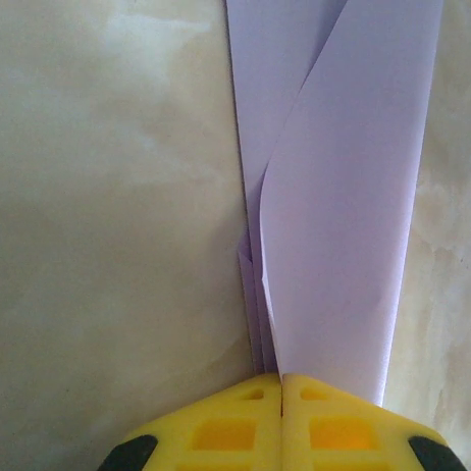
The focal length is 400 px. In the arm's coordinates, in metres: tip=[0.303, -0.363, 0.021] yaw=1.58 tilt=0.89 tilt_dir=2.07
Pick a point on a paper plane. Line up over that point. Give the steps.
Paper plane: at (347, 224)
Spot straight below the gripper: (267, 388)
Offset right in the picture ≈ 0.017 m
Offset up in the picture ≈ 0.040 m
Picture right, in the arm's axes = (cos(yaw), sin(yaw)) = (cos(1.58), sin(1.58)) = (-0.009, 1.000)
Picture up, in the arm's axes = (-sin(yaw), cos(yaw)) = (-1.000, -0.009)
Move = offset right · picture right + offset up · picture up = 0.017 · (-0.009, 1.000) + 0.040 · (-1.000, -0.009) = (-0.040, 0.017) m
New position = tip + move = (0.303, -0.363) + (-0.040, 0.017) = (0.263, -0.346) m
Distance to move = √((-0.040)² + 0.017²) = 0.043 m
Lined up before the move (within 0.02 m)? 0.043 ≥ 0.02, so no
